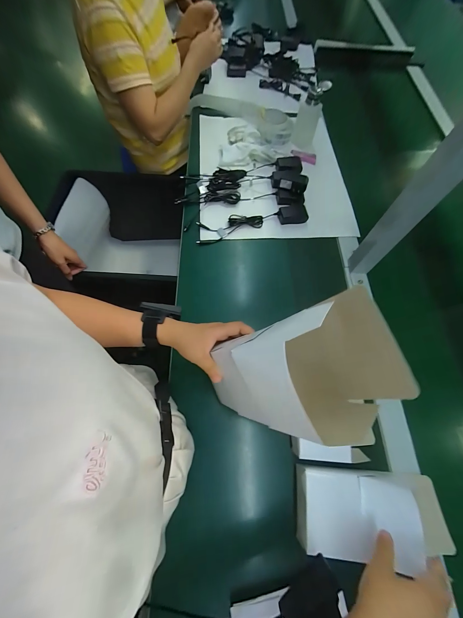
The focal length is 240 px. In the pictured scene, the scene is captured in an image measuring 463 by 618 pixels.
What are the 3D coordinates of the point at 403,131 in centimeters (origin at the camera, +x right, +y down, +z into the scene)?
(83.7, -86.5, 118.4)

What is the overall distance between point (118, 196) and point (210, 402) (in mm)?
795

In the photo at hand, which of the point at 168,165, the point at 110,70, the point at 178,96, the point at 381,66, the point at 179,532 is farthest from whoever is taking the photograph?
the point at 381,66

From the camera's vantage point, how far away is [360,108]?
3.597 ft

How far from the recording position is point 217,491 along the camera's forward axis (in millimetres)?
488

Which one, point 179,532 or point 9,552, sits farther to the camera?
point 179,532

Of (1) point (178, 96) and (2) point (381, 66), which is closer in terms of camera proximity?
(1) point (178, 96)

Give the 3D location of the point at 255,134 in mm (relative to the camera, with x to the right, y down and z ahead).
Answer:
(73, -527, 734)

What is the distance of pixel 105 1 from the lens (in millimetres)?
543

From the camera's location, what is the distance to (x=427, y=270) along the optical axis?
2.065 ft

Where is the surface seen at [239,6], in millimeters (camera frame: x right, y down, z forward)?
(39, -1504, 1208)

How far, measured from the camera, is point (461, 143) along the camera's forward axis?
1.046 ft

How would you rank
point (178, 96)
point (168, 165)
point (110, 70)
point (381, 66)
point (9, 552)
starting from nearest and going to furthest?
point (9, 552)
point (110, 70)
point (178, 96)
point (168, 165)
point (381, 66)

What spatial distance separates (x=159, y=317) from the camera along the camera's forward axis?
0.36 meters

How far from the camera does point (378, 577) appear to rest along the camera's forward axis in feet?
0.87

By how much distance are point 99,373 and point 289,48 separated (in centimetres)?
138.3

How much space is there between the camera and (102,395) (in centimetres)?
19.9

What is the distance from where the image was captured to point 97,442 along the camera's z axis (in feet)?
0.60

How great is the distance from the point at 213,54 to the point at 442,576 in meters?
1.16

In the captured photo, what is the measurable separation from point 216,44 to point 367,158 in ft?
3.29

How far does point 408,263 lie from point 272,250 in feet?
1.16

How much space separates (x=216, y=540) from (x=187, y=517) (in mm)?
64
